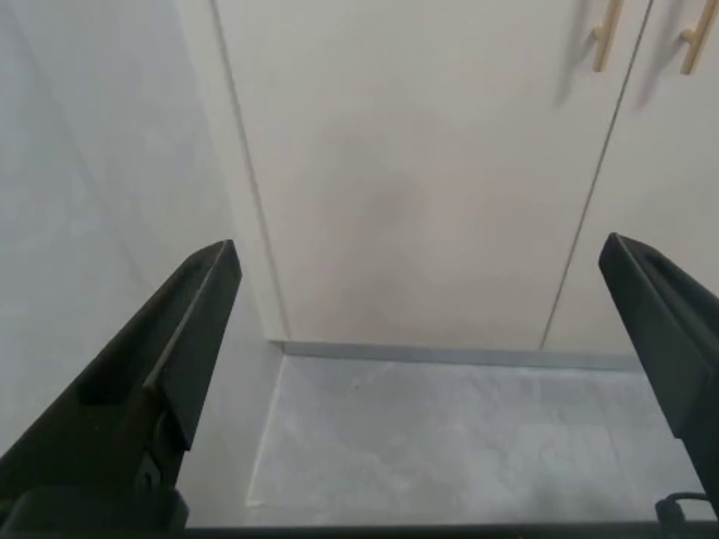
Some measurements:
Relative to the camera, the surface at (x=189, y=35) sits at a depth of 0.44 metres.
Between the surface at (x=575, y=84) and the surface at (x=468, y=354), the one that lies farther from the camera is the surface at (x=468, y=354).
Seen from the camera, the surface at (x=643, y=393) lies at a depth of 0.76 metres.
